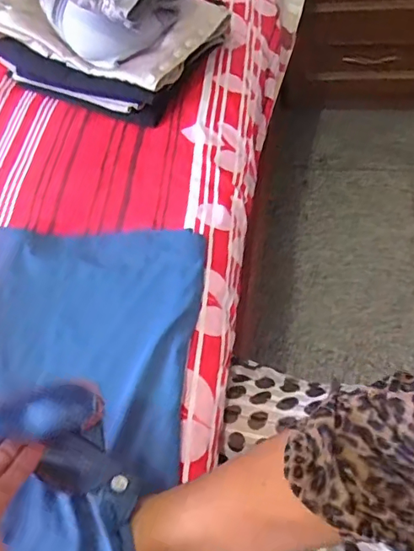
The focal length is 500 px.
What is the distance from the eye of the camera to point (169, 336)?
20.10 inches

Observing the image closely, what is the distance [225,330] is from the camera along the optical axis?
21.11 inches

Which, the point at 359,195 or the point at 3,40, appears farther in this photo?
the point at 359,195

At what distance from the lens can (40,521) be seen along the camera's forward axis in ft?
1.234

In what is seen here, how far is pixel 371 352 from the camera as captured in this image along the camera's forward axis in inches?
39.72

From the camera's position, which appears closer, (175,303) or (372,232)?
(175,303)

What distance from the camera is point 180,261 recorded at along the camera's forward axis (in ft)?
1.850

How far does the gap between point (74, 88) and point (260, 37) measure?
315 millimetres

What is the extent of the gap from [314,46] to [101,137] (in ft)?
2.547

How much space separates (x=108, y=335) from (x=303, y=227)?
74.1 centimetres

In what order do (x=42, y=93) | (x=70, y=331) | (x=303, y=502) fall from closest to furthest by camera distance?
(x=303, y=502)
(x=70, y=331)
(x=42, y=93)

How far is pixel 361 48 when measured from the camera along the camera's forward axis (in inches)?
47.56

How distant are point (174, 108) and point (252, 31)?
0.769 feet

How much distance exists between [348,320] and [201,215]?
1.878 ft

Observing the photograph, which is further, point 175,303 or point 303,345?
point 303,345

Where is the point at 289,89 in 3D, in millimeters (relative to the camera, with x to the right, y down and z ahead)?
(223, -500, 1332)

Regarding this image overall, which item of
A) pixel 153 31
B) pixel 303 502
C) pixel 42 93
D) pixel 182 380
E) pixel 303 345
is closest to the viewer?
pixel 303 502

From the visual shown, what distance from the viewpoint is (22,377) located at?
52.1cm

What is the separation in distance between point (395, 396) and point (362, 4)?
1.106m

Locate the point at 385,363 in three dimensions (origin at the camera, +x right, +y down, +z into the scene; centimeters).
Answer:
(35.7, 17.6, 98.5)

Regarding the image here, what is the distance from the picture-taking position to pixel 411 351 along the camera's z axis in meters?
0.988

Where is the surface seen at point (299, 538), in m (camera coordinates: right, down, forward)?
(0.064, 0.180, 0.343)

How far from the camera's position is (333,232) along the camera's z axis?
118.0cm
